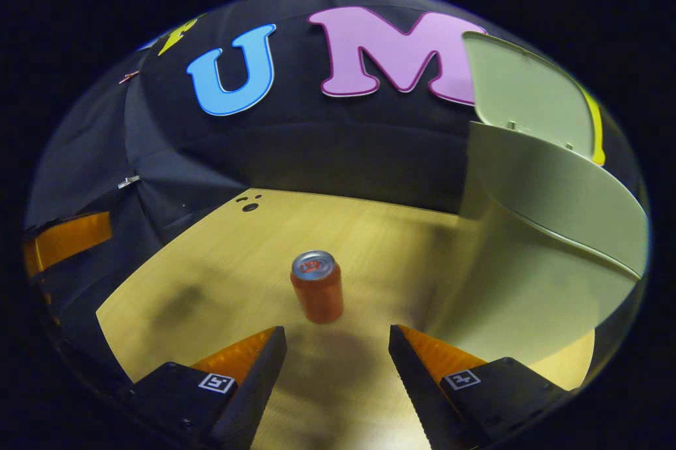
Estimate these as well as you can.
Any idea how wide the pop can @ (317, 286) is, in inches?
2.1in
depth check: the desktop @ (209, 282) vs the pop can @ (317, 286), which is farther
I think the desktop.
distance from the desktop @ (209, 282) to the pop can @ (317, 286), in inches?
Approximately 11.2in.
